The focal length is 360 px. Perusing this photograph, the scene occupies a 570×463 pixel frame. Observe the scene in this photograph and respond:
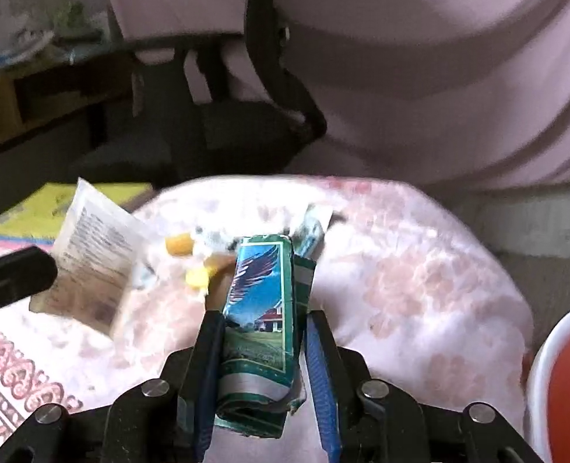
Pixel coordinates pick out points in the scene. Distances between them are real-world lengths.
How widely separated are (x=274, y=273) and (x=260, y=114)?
0.73 meters

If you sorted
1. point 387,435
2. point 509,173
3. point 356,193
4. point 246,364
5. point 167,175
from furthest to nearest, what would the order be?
point 509,173 → point 167,175 → point 356,193 → point 246,364 → point 387,435

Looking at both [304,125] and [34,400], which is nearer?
[34,400]

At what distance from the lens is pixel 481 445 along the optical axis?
58 millimetres

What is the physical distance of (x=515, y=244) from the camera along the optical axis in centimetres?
105.3

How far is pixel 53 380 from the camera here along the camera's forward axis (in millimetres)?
164

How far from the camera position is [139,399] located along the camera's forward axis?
0.07 meters

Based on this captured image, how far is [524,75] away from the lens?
75.6 centimetres

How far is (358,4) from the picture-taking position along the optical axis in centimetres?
79.3

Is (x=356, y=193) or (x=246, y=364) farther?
(x=356, y=193)

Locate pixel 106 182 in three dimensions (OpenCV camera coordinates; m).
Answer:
(-0.308, -0.085, 0.563)

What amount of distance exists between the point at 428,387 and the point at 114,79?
1151 mm

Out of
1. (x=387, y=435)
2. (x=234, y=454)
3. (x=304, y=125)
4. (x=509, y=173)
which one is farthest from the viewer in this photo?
(x=509, y=173)

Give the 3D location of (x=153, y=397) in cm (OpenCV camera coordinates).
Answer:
(-3.0, 3.9, 7.3)

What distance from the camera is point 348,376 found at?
8.8 centimetres

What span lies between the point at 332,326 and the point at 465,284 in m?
0.10

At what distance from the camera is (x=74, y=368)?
17.4 cm

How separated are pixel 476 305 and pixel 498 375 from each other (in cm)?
5.2

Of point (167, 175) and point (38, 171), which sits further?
point (38, 171)

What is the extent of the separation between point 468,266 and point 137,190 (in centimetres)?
34.7

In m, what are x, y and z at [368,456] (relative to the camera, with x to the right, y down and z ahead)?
(0.020, 0.050, 0.068)

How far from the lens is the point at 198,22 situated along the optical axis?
892mm

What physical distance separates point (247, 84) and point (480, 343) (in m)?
0.94
